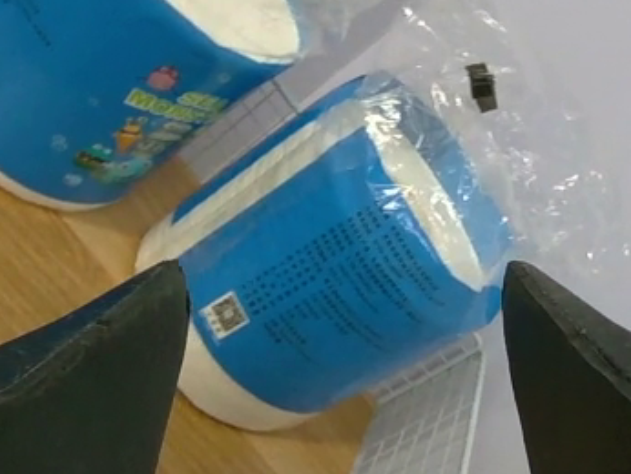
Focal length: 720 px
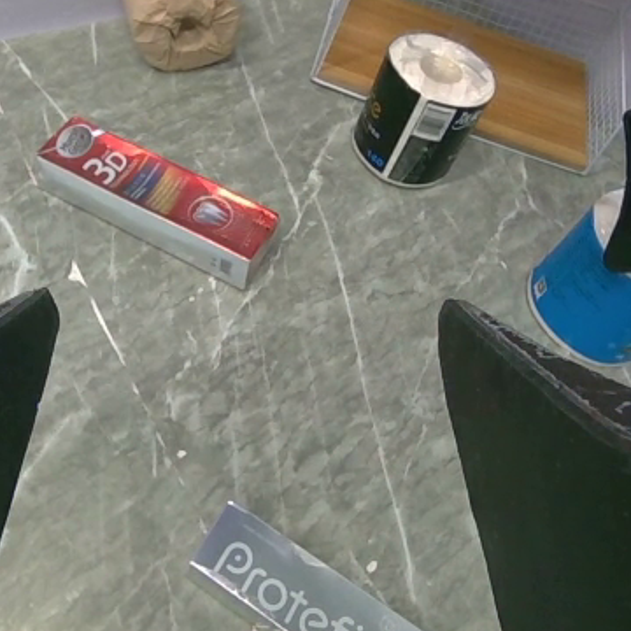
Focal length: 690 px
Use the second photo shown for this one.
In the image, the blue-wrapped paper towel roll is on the right.
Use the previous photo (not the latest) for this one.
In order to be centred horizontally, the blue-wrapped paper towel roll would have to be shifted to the right.
